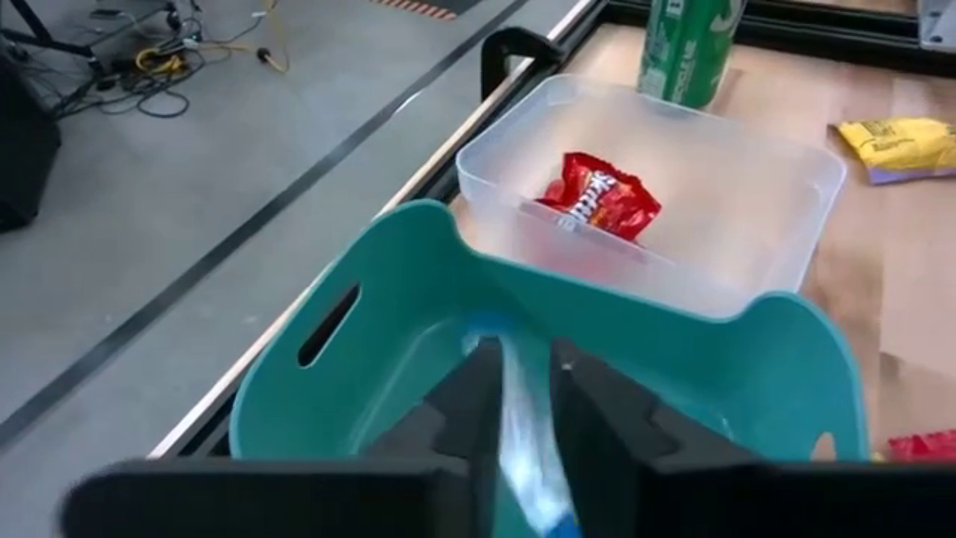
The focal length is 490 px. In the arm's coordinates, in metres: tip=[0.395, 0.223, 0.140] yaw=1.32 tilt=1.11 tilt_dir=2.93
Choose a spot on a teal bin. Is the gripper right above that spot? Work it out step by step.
Teal bin: pixel (374, 323)
Where the gripper would land: (527, 531)
Gap right in the picture ~ -0.070 m
Gap up in the picture ~ 0.085 m
Picture right, in the arm's axes = (cos(yaw), sin(yaw)) = (cos(1.32), sin(1.32)) = (0.248, 0.969)
Picture up, in the arm's axes = (-sin(yaw), cos(yaw)) = (-0.969, 0.248)
Move = gap right * picture right + gap up * picture up = -0.070 * (0.248, 0.969) + 0.085 * (-0.969, 0.248) = (-0.100, -0.047) m
New position = tip + move = (0.395, 0.223) + (-0.100, -0.047) = (0.295, 0.176) m
Distance to move = sqrt((-0.100)**2 + (-0.047)**2) = 0.110 m
Lined up (within 0.02 m)? 0.110 >= 0.02, so no
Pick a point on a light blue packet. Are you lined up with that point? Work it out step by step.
Light blue packet: pixel (526, 419)
Where the gripper would land: (527, 531)
Gap right in the picture ~ 0.003 m
Gap up in the picture ~ 0.050 m
Picture right, in the arm's axes = (cos(yaw), sin(yaw)) = (cos(1.32), sin(1.32)) = (0.248, 0.969)
Picture up, in the arm's axes = (-sin(yaw), cos(yaw)) = (-0.969, 0.248)
Move = gap right * picture right + gap up * picture up = 0.003 * (0.248, 0.969) + 0.050 * (-0.969, 0.248) = (-0.048, 0.015) m
New position = tip + move = (0.395, 0.223) + (-0.048, 0.015) = (0.347, 0.238) m
Distance to move = sqrt((-0.048)**2 + 0.015**2) = 0.050 m
Lined up (within 0.02 m)? 0.050 >= 0.02, so no
